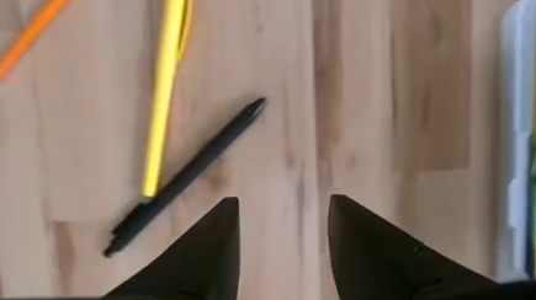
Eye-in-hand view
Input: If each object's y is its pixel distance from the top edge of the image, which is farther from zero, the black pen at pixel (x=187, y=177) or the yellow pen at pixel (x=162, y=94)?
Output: the black pen
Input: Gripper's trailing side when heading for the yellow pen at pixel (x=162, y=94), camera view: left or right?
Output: right
